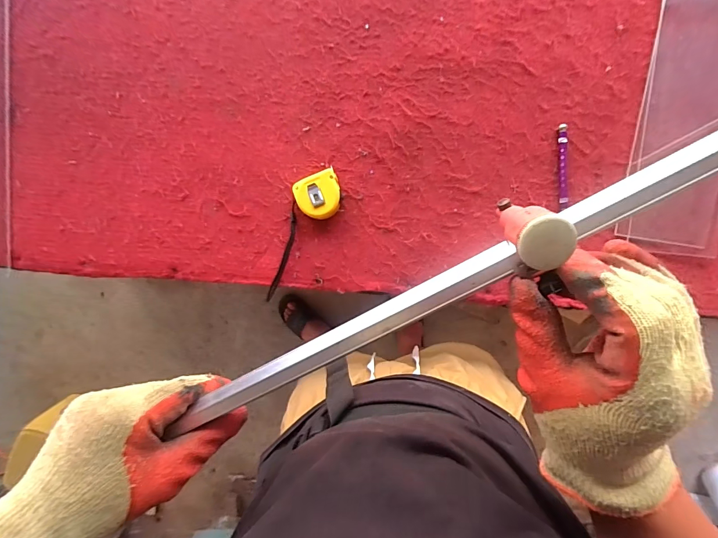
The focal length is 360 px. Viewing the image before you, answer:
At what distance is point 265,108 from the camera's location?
1.964ft

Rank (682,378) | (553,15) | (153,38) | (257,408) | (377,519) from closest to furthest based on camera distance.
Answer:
(682,378), (377,519), (553,15), (153,38), (257,408)

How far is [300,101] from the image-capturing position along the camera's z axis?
589 millimetres

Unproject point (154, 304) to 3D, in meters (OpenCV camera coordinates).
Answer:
(-0.800, 0.146, 1.495)

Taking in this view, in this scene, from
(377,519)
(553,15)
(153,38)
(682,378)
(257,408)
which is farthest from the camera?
(257,408)

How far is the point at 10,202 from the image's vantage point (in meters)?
0.647

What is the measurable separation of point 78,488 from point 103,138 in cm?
57.2

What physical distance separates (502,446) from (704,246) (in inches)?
17.92

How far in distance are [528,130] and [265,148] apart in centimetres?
41.0

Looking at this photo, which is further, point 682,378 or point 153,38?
point 153,38

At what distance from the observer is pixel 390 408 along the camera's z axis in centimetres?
38.3

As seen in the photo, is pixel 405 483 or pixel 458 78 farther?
pixel 458 78

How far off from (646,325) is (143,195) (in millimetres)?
681

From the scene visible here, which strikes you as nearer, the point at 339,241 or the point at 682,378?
the point at 682,378

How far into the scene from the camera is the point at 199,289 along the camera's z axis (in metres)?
1.456

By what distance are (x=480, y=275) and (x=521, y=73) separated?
46.9cm

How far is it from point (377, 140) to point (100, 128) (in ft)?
1.495

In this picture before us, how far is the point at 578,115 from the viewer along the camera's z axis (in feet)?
1.778

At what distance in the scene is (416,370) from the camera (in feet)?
1.938

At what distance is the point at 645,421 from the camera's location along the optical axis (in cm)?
18.4

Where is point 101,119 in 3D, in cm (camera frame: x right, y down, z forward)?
(-41.6, -24.3, 63.3)

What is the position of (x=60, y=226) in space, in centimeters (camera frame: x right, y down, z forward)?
(-48.6, -6.8, 63.5)

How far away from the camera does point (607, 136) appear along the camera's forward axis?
53.7 centimetres
